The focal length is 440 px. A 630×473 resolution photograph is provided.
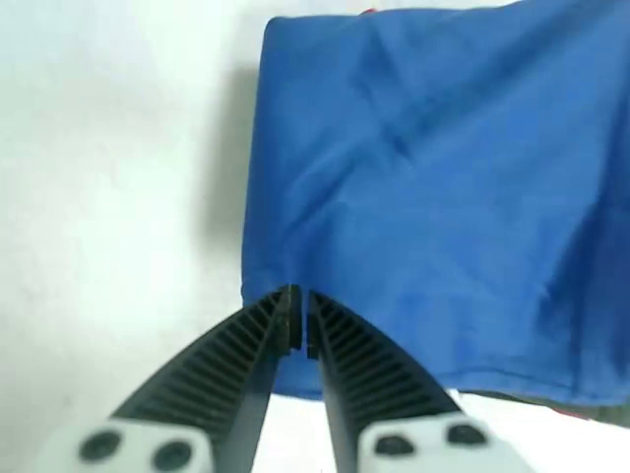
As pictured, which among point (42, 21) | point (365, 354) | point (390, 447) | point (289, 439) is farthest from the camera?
point (289, 439)

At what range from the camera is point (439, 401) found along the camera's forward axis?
8.8cm

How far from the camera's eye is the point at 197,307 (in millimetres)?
228

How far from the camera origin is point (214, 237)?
0.223 m

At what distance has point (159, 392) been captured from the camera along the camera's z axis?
0.088 m

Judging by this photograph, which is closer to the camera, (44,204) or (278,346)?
(278,346)

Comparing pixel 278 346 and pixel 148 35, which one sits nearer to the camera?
pixel 278 346

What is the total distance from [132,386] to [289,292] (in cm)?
14.6

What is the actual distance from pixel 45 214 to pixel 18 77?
64 millimetres

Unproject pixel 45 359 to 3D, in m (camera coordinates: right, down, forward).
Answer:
(-0.142, 0.062, 0.226)

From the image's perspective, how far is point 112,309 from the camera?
8.84 inches

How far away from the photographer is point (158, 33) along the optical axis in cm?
20.5

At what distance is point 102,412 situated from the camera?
232 millimetres

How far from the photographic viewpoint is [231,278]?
22.6 centimetres

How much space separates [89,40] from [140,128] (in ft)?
0.145

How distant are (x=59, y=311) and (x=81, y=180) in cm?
6.7

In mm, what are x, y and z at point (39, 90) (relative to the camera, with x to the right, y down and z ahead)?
(-132, -68, 206)

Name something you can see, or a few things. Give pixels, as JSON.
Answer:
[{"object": "blue shirt", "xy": [423, 177]}]
